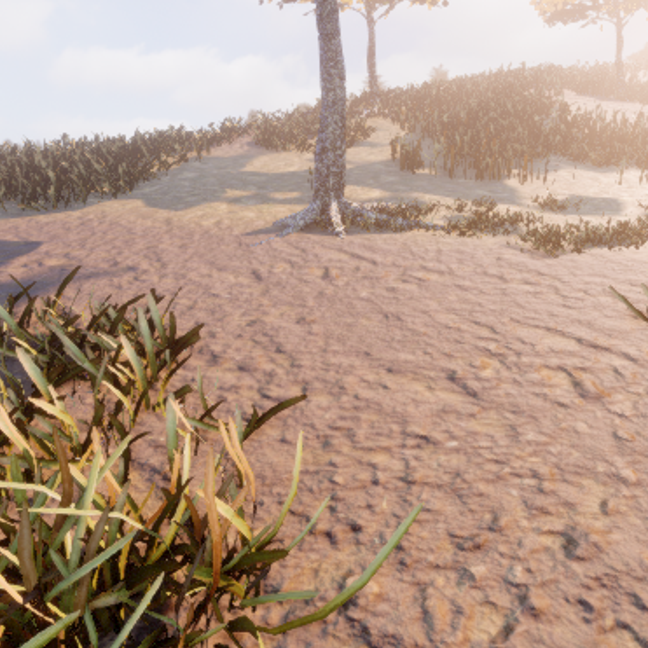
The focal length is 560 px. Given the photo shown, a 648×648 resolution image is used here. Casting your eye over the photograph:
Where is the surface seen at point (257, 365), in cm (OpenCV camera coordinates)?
(-72, 43, 655)

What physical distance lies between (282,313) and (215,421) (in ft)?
10.1

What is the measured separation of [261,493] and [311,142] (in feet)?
71.7

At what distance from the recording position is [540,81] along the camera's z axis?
33.7 meters

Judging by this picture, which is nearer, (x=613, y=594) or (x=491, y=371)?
(x=613, y=594)

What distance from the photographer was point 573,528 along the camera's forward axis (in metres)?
3.91

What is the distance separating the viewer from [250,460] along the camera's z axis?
15.9ft

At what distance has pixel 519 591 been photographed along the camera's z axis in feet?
11.5

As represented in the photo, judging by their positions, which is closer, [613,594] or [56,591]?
[56,591]

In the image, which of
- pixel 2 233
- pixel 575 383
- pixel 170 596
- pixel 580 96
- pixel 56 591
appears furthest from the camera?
pixel 580 96

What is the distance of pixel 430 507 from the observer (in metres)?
4.18

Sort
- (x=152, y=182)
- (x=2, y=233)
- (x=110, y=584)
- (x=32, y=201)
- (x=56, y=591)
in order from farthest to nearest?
(x=152, y=182), (x=32, y=201), (x=2, y=233), (x=110, y=584), (x=56, y=591)

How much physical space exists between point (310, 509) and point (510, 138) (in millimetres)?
19902

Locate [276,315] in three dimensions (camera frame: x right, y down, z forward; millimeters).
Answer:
(-637, -168, 8070)

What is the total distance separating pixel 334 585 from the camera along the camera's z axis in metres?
3.61

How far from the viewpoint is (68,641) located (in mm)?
3174

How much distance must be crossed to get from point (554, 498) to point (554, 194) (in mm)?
12079

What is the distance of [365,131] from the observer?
2437 centimetres

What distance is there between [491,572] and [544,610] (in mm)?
361

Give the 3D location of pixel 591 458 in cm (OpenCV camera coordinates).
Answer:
(222, 109, 460)

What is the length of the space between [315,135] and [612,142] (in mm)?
12411

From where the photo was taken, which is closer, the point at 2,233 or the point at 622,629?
the point at 622,629

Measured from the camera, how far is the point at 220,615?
3.22m
